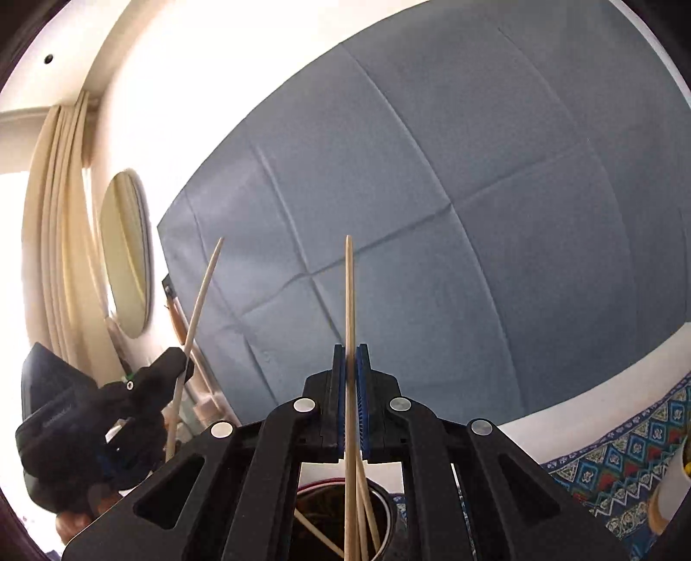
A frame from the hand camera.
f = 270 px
As far as I can tell, the surface at (x=181, y=197) is 0.474 metres from the camera.
As far as I can tell, the surface at (x=337, y=274) is 0.348 metres from the camera.
In this image, the depth of the surface at (x=449, y=80) is roughly 0.234 metres.
Seen from the camera, the surface at (x=420, y=431) lies at a depth of 0.063 metres.
